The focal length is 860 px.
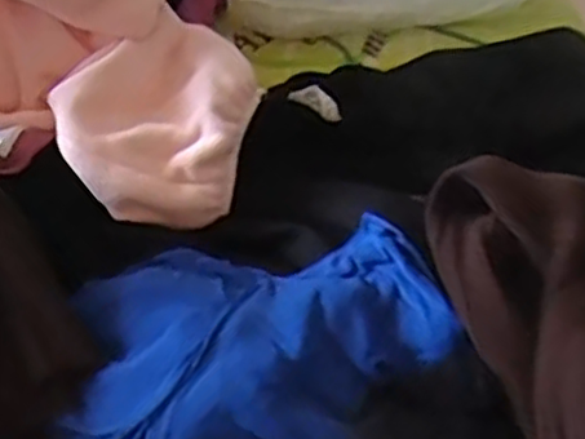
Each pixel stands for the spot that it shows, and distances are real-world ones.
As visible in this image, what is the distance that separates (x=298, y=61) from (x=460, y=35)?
193 millimetres

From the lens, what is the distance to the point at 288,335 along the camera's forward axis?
1.868ft

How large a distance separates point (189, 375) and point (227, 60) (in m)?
0.277

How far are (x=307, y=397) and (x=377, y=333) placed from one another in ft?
0.219

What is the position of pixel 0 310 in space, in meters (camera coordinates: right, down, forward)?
(-0.195, 0.061, 0.565)

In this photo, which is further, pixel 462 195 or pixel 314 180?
pixel 314 180

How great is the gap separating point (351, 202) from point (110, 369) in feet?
0.747

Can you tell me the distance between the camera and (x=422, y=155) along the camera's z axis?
2.427 feet

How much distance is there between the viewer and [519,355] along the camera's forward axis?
54.2cm

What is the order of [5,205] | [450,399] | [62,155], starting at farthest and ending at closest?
1. [62,155]
2. [5,205]
3. [450,399]

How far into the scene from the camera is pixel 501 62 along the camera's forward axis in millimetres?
827

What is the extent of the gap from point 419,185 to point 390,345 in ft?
0.562

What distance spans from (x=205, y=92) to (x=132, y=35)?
90 millimetres

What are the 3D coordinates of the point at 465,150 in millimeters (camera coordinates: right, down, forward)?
(151, -61, 766)

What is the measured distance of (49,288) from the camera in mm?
585

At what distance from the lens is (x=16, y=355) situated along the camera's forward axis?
55.9 centimetres

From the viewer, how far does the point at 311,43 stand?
3.056 feet

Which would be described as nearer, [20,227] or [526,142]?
[20,227]

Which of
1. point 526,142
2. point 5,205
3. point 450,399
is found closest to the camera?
point 450,399

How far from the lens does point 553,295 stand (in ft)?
1.807

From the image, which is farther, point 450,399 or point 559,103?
point 559,103

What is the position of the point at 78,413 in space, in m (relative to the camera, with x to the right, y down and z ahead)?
(-0.141, 0.128, 0.562)

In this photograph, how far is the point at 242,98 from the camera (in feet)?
2.248
